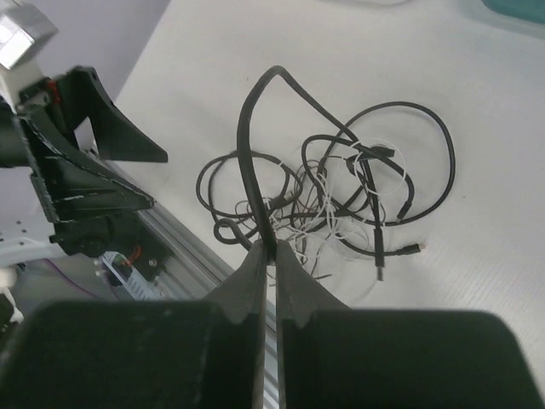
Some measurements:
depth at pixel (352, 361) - 1.2 inches
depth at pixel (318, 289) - 3.5 inches
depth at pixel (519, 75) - 15.4 inches
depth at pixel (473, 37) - 16.5 inches
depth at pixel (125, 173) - 26.3 inches
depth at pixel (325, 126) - 19.2 inches
